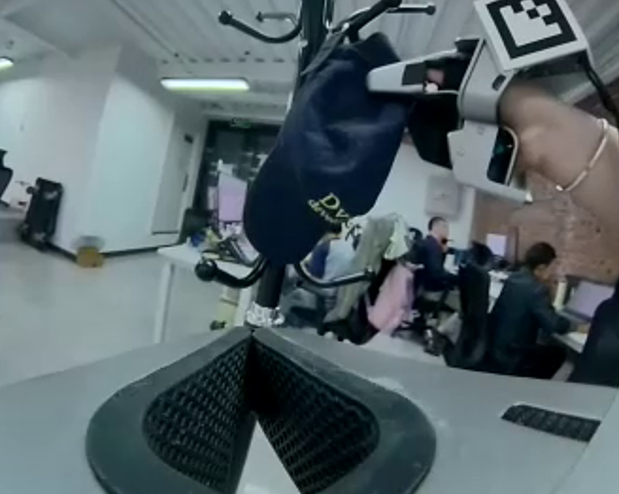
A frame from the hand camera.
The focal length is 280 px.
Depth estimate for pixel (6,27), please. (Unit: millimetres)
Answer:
1519 mm
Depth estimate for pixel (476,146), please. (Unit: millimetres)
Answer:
204 mm
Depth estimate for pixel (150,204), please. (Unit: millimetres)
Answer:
3692 mm
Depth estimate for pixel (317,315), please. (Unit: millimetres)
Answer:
1977 mm
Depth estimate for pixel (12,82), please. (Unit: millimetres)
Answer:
2594 mm
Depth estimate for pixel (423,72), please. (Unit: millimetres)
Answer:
216 mm
